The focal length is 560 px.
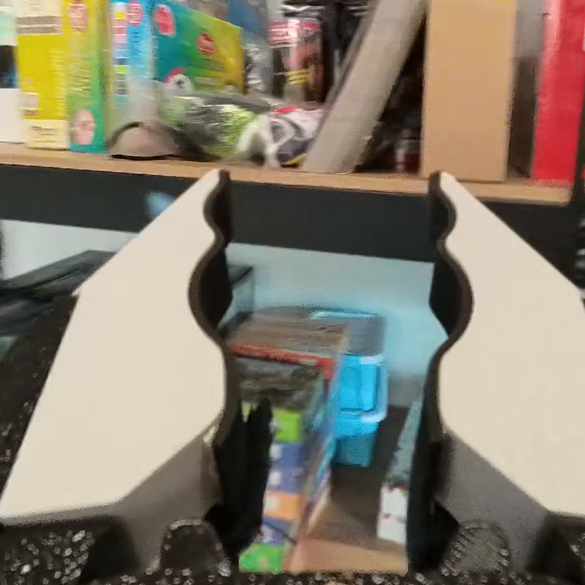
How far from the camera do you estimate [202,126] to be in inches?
19.42

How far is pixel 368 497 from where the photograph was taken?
0.89m

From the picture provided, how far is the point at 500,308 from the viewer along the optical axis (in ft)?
0.29

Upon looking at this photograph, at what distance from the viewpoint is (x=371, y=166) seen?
0.48 meters

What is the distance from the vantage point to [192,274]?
9.9 centimetres

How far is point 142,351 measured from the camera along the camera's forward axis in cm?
8.5

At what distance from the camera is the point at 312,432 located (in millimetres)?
695

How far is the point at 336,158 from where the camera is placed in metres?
0.44

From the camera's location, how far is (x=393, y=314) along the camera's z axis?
1097 mm

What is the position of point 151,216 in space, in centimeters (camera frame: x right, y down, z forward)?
(-12.0, -7.2, 49.6)
